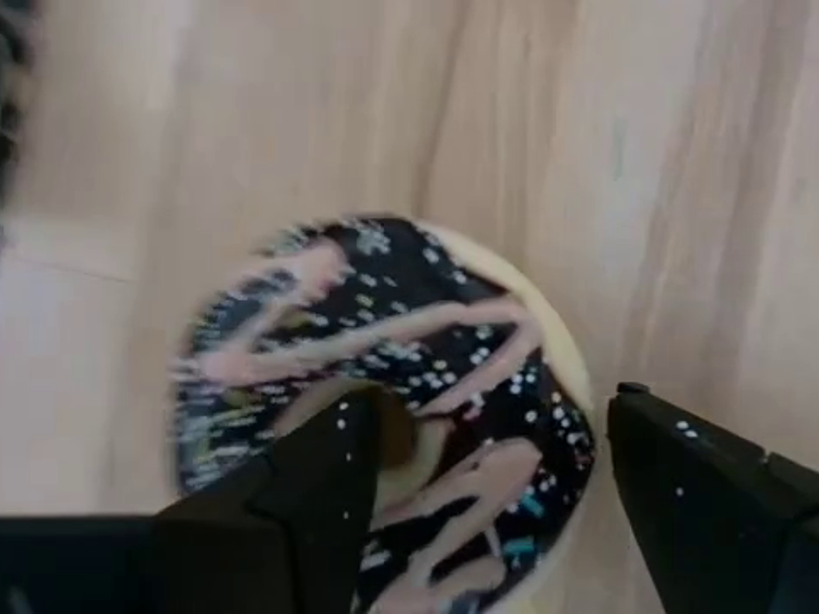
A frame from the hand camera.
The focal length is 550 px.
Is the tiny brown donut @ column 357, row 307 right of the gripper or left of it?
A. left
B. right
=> A.
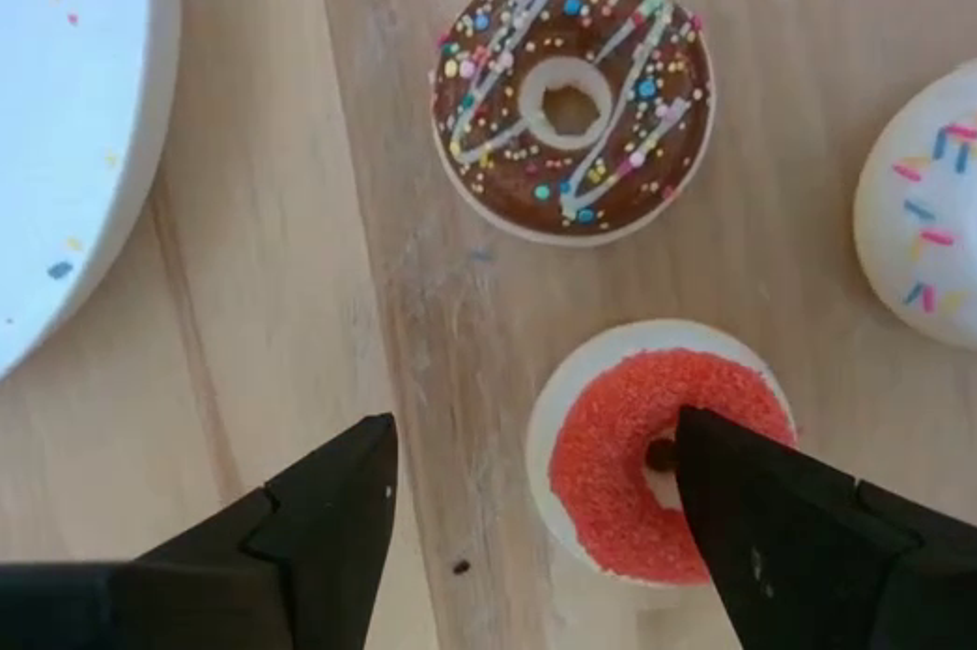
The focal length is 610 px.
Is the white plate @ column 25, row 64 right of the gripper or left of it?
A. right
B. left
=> B.
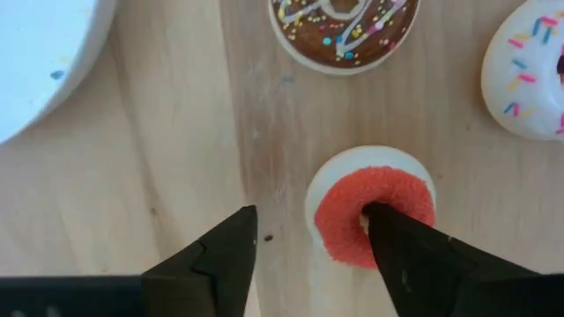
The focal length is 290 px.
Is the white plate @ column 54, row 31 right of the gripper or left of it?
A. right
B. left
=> B.
